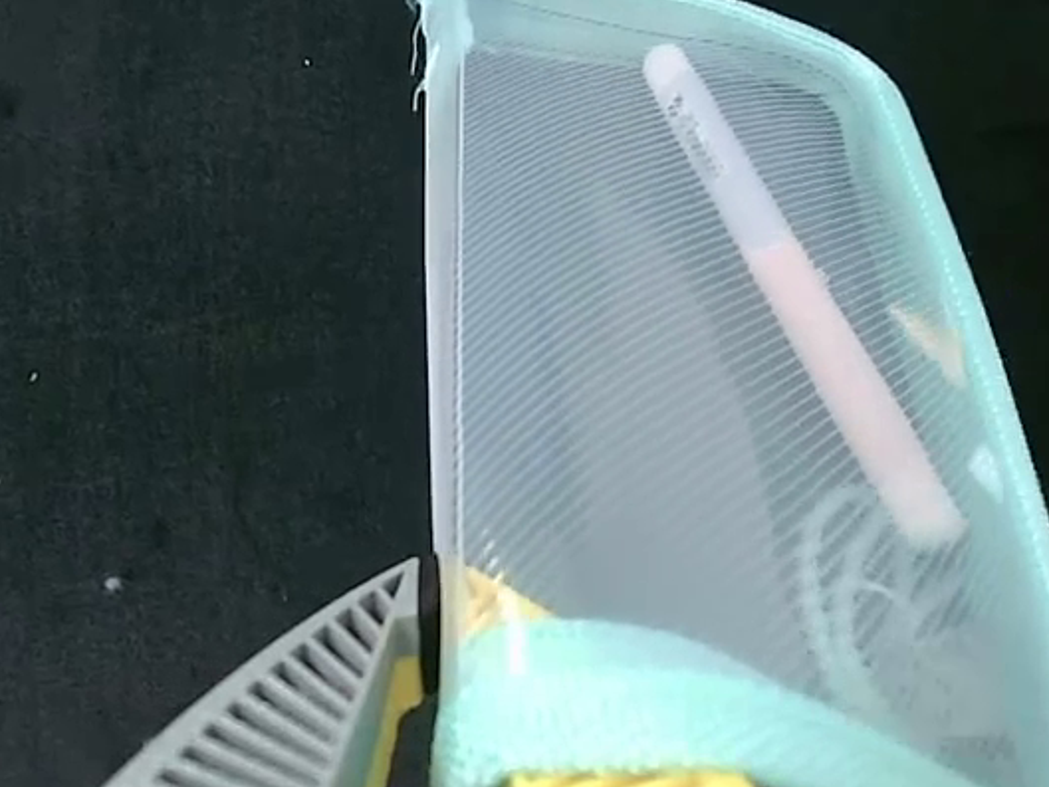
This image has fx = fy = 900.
<question>Camera-to-pink pen range?
a) 0.116 metres b) 0.281 metres c) 0.437 metres d) 0.180 metres</question>
<answer>d</answer>
<question>What is the true length of the pink pen, not its size in pixels?
a) 0.030 metres b) 0.122 metres c) 0.060 metres d) 0.248 metres</question>
<answer>b</answer>
